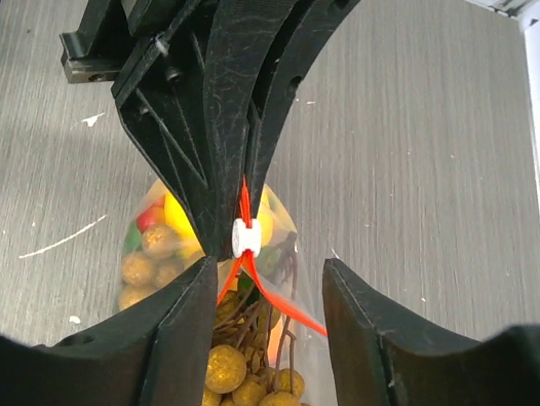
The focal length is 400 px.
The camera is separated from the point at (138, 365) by 6.5 centimeters.
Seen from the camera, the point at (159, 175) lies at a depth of 17.7 centimeters.
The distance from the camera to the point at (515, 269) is 53.6 centimeters.
